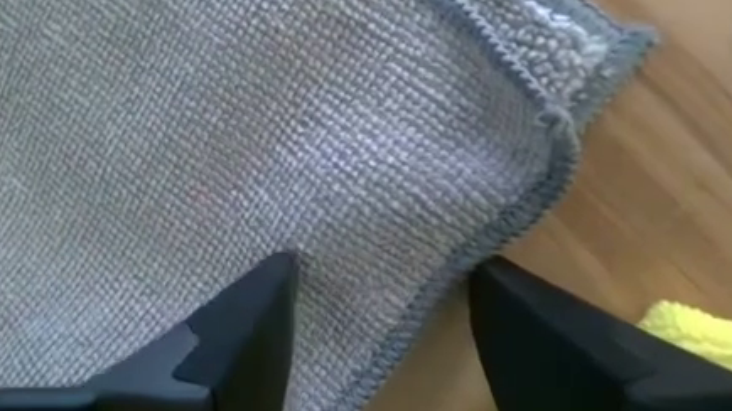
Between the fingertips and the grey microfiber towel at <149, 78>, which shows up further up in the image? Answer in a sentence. In the image, the grey microfiber towel at <149, 78> appears further up.
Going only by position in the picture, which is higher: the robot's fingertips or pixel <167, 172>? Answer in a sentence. In the picture, pixel <167, 172> appears higher than the robot's fingertips.
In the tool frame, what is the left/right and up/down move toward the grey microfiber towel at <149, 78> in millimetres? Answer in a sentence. The move is 50 mm left and 35 mm up.
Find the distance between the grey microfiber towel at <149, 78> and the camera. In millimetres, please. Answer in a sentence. It's 117 mm away.
